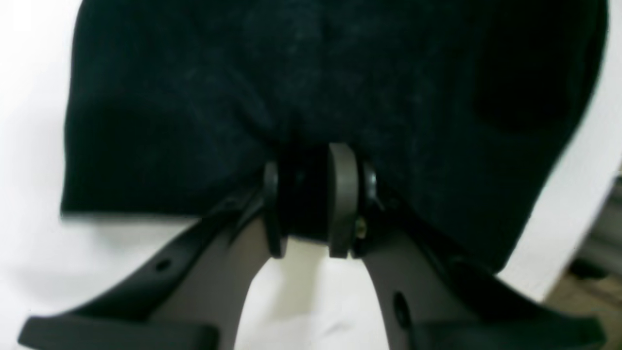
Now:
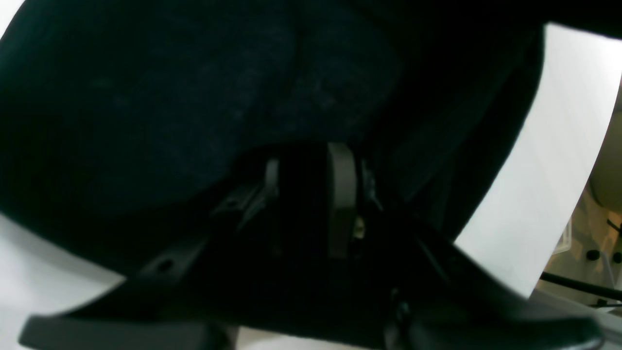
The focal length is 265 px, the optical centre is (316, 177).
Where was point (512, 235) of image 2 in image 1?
[600, 108]
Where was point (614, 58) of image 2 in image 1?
out of view
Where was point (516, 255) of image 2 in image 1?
[607, 134]
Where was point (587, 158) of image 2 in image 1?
out of view
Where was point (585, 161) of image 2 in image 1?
out of view
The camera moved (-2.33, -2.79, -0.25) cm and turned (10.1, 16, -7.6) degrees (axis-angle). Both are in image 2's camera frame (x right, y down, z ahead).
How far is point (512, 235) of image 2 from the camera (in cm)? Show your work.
In image 1: (600, 108)
Lens distortion: too large to triangulate
Depth by eye ≈ 16.4 cm
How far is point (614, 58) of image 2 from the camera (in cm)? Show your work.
In image 1: out of view, so can't triangulate
Depth by eye ≈ 19.6 cm
